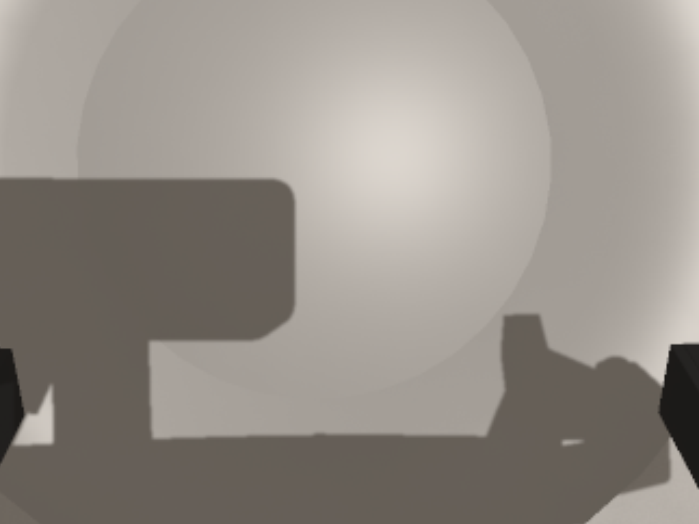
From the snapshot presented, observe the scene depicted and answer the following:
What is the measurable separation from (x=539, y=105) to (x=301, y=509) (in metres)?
0.12

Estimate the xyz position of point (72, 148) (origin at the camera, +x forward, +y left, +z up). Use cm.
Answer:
(21.0, 6.9, 2.8)

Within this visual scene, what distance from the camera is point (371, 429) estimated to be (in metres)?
0.22

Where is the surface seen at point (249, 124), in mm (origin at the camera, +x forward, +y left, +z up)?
(212, 25, 34)

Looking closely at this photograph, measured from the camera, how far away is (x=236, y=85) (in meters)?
0.21

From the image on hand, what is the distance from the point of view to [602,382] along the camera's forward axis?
210 mm

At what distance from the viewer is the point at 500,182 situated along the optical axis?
216 millimetres

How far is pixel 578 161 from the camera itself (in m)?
0.21

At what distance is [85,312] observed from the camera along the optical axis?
21.1cm

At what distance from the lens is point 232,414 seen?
0.22 meters

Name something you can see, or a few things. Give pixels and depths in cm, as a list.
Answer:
- plate [312, 156]: 21.3 cm

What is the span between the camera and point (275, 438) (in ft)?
0.71
